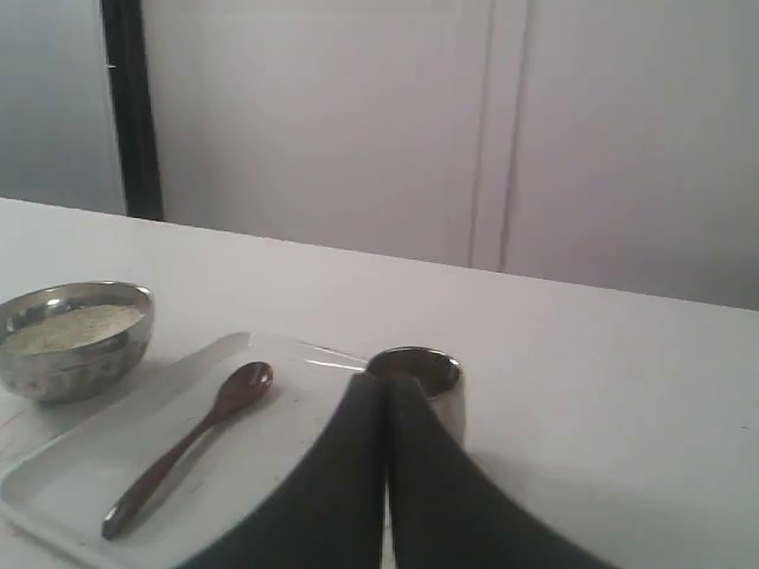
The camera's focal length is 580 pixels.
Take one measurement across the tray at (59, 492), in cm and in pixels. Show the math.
Physical size ~ 27.1 cm
Edge pixels: (50, 544), (346, 355)
Size in the image = sqrt((346 - 50)**2 + (544 - 355)**2) = 351 px
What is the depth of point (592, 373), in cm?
54.9
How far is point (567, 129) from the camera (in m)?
0.922
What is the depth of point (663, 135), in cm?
87.5
